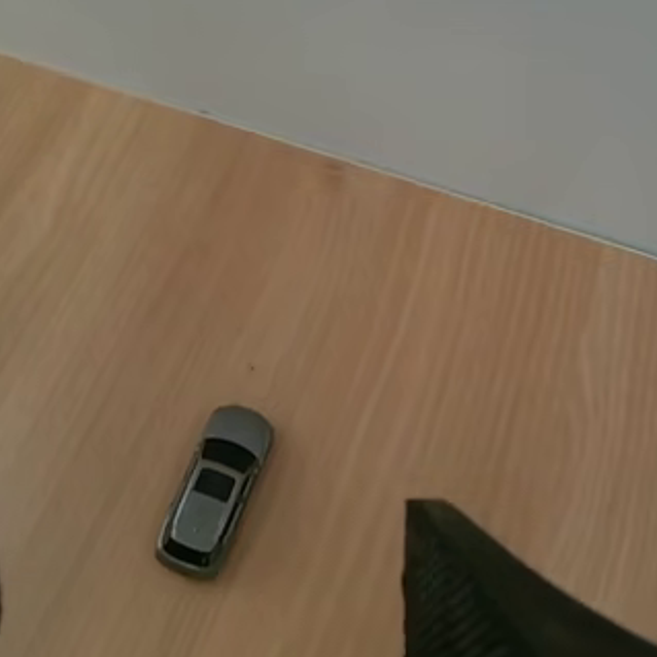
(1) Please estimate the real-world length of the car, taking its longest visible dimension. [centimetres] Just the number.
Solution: 7
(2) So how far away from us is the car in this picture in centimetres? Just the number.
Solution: 29
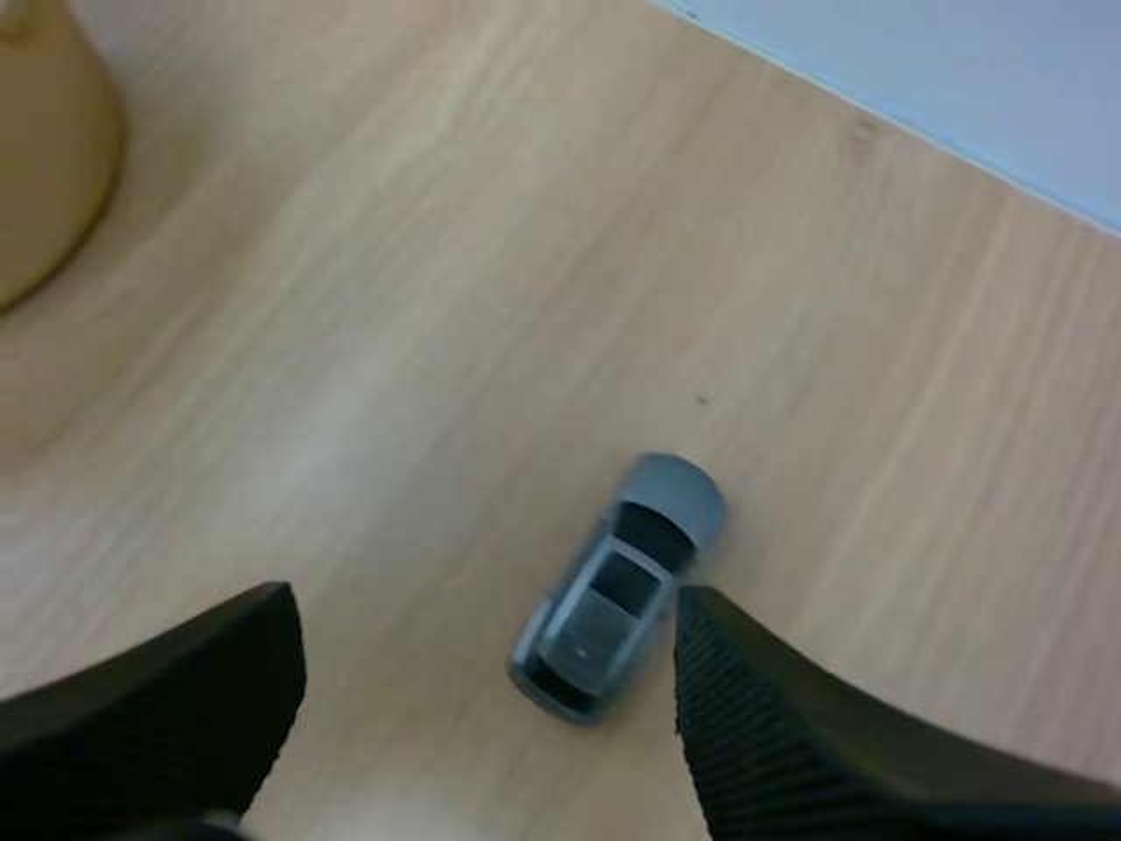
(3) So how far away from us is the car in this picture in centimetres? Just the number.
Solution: 15
